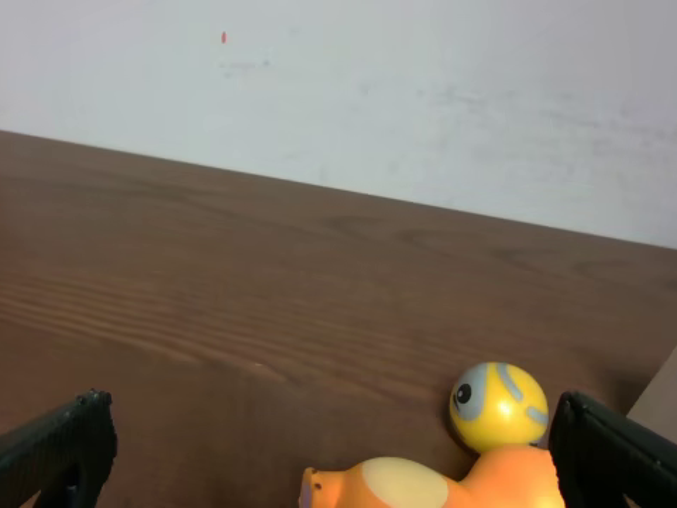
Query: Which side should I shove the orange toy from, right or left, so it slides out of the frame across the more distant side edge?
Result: right
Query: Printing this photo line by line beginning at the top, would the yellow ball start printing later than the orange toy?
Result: no
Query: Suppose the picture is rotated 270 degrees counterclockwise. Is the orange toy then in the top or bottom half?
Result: bottom
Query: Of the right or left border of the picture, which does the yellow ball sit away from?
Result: left
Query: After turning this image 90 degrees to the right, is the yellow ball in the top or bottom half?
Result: bottom
